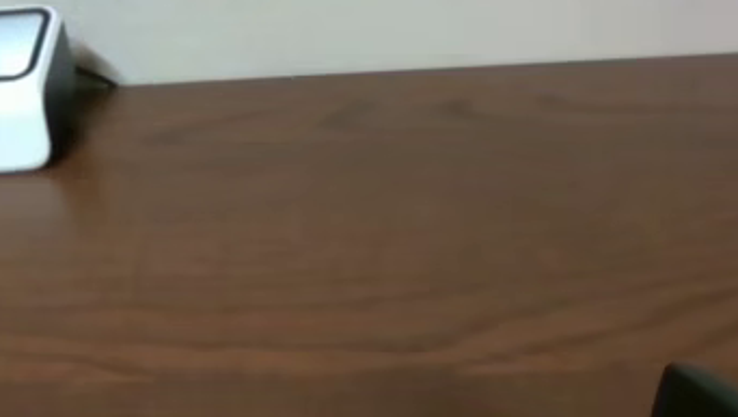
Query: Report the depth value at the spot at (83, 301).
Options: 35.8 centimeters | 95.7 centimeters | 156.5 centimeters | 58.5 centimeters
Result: 35.8 centimeters
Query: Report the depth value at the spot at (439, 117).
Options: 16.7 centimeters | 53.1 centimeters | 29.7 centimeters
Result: 53.1 centimeters
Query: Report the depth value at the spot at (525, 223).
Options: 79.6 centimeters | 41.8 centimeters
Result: 41.8 centimeters
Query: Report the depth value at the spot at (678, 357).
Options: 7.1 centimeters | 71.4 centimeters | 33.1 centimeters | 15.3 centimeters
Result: 33.1 centimeters
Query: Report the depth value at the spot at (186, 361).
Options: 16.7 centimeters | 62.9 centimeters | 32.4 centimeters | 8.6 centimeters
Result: 32.4 centimeters
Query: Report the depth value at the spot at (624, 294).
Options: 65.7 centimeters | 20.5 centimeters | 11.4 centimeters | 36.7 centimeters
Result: 36.7 centimeters
